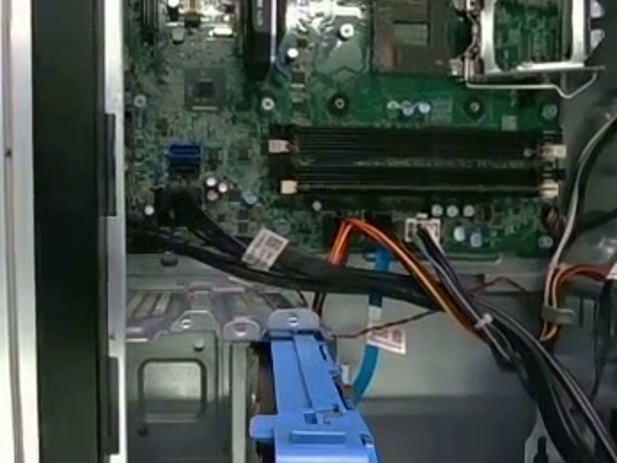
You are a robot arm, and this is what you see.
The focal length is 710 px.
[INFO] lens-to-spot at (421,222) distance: 36.8 cm
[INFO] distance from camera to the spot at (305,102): 38.1 cm
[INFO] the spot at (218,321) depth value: 23.6 cm
